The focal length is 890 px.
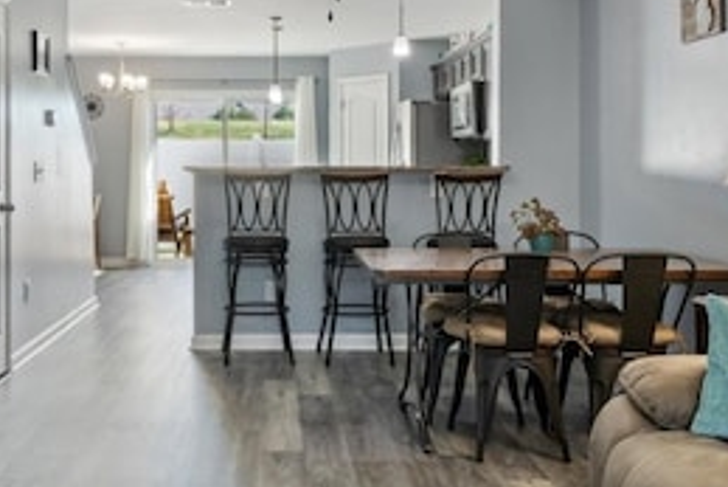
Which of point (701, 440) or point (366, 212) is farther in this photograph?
point (366, 212)

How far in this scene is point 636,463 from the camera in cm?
225

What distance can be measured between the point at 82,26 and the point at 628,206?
523cm

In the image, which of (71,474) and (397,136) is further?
(397,136)

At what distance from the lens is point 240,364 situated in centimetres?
524

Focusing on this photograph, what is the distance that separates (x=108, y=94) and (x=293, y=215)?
210 inches

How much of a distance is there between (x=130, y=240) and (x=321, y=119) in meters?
2.66

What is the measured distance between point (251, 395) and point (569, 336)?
5.46 feet

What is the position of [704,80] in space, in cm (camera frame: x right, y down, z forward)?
(159, -78, 432)

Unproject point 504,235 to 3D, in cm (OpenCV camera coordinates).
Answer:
(88, -7, 584)

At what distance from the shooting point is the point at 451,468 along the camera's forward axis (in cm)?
352

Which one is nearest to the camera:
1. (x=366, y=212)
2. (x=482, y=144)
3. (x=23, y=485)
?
(x=23, y=485)

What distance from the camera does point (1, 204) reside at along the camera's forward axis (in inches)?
184

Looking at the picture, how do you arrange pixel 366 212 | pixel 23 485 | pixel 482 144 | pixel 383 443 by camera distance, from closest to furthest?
pixel 23 485 → pixel 383 443 → pixel 366 212 → pixel 482 144

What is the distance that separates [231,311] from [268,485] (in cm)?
219

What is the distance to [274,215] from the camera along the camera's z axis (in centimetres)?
561

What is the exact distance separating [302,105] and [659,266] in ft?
23.5

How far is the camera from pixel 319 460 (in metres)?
3.55

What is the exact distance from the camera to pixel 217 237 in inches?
221

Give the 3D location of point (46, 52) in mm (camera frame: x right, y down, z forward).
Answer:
(-2084, -1251, 5551)

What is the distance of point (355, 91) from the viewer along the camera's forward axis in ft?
31.9

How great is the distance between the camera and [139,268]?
9978 millimetres

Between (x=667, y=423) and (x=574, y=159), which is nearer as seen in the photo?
(x=667, y=423)
